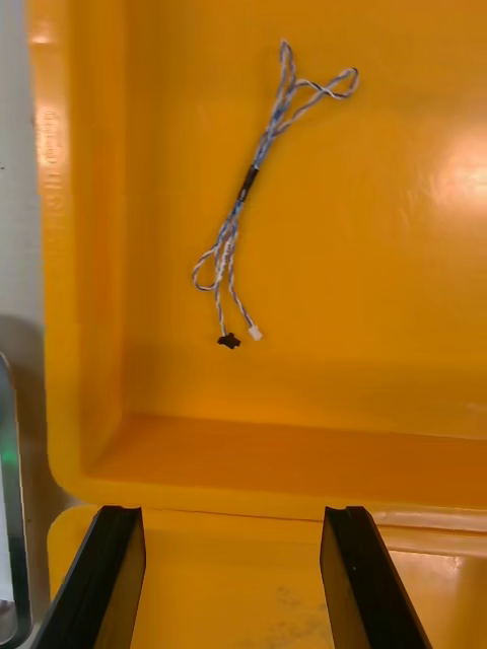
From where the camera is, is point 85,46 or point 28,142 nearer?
point 85,46

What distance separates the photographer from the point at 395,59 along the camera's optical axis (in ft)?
0.702

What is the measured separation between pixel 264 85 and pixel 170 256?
10.8cm

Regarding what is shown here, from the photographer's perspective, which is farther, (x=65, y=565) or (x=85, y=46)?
(x=65, y=565)

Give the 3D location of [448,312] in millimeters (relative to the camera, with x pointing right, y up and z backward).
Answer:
(134, 7, -249)

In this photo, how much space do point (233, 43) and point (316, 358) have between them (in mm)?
187

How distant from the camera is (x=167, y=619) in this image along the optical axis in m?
0.317

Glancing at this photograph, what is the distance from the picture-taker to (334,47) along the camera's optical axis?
0.699 feet

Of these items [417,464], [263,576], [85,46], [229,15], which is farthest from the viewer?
[263,576]

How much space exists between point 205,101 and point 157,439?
20.0 centimetres

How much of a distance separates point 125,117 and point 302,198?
0.360 feet

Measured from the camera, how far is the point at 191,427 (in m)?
0.264

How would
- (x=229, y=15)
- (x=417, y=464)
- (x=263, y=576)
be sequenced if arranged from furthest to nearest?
(x=263, y=576)
(x=417, y=464)
(x=229, y=15)

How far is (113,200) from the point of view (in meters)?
0.223

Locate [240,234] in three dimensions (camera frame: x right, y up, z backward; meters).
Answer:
(0.004, 0.053, -0.239)

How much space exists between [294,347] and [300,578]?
7.37 inches

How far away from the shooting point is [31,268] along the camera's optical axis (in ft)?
0.814

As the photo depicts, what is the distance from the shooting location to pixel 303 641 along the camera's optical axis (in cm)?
32.1

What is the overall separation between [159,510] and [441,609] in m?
0.256

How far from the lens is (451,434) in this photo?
272 millimetres

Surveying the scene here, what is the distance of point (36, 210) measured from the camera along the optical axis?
0.784 ft

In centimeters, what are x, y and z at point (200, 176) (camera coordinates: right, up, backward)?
(-2.0, 8.5, -23.1)

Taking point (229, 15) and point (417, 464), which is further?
point (417, 464)
